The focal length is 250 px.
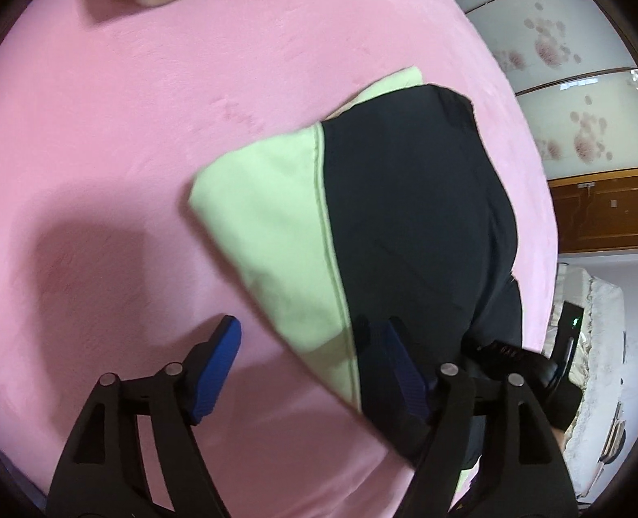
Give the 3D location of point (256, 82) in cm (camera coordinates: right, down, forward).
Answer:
(-3.3, -9.4, 10.6)

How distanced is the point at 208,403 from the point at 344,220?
0.099 metres

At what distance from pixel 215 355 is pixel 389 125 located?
0.161 meters

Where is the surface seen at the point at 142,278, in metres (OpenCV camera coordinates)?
(-0.071, 0.008, 0.082)

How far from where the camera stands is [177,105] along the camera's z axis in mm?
86

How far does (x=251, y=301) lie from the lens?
105 millimetres

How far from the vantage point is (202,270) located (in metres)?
0.095

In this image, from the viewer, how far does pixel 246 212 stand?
0.324ft

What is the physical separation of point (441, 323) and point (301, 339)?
9.2 centimetres

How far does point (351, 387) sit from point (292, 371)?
0.110 feet

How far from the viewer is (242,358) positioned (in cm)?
10.1

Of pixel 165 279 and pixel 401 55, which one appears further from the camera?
pixel 401 55

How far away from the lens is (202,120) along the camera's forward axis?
93mm

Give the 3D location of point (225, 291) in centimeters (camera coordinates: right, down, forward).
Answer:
(-3.9, 1.4, 10.0)

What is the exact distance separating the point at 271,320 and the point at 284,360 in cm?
2.1

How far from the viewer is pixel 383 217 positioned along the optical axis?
0.434 feet

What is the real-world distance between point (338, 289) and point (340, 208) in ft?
0.128

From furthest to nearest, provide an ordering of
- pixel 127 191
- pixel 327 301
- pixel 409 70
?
pixel 409 70
pixel 327 301
pixel 127 191

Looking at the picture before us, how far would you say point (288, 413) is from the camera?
0.355ft

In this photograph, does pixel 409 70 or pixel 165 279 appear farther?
pixel 409 70

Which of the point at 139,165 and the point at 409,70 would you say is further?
the point at 409,70

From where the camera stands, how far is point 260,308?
0.348 feet

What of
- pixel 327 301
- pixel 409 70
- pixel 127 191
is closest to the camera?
pixel 127 191
